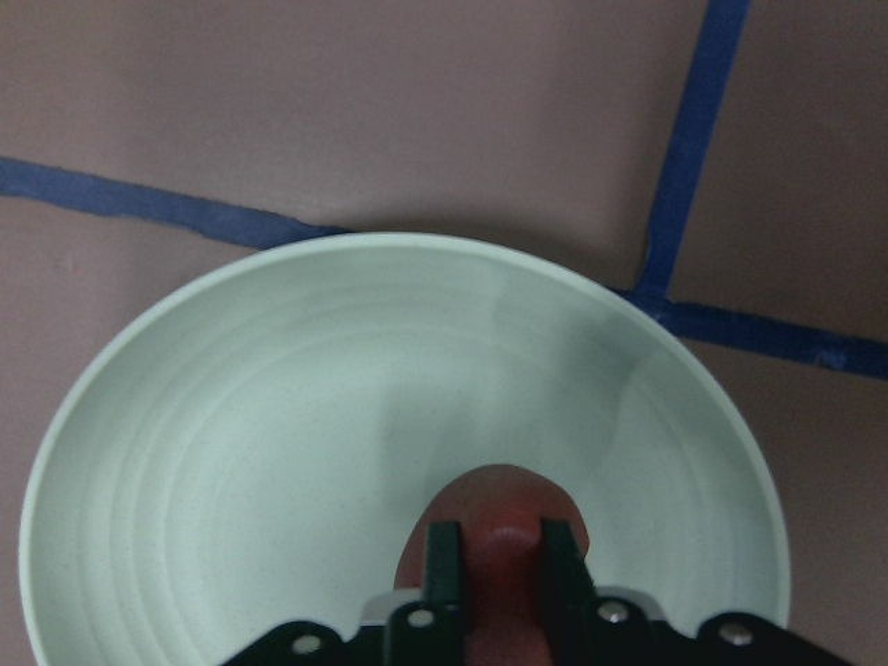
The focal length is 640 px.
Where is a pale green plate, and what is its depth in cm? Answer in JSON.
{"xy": [279, 458], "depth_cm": 18.1}
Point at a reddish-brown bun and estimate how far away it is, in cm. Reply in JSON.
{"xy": [498, 527], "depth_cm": 14.6}
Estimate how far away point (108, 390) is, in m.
0.159
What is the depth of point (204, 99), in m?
0.164
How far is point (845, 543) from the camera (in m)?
0.187
